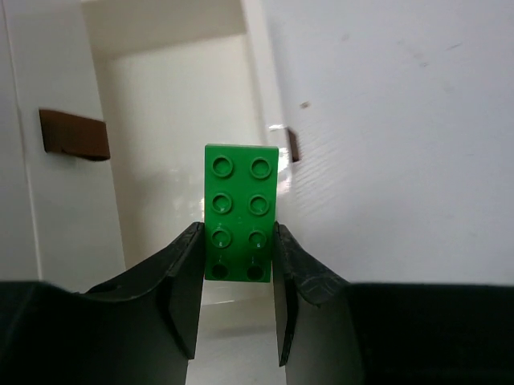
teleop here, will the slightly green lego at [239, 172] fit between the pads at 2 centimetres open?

no

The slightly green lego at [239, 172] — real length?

6.1 centimetres

